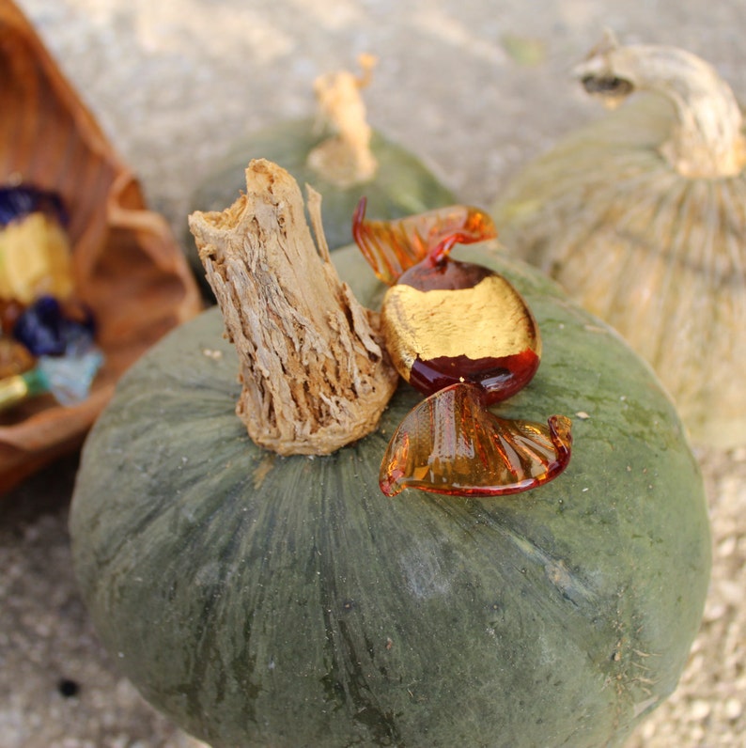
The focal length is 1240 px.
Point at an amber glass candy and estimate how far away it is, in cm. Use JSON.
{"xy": [457, 360], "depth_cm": 33.6}
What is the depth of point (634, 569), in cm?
33.9
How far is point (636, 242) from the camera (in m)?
0.442
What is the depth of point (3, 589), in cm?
46.6
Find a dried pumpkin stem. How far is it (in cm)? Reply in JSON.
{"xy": [293, 320], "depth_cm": 33.5}
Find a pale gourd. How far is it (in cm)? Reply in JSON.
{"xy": [650, 224], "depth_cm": 44.0}
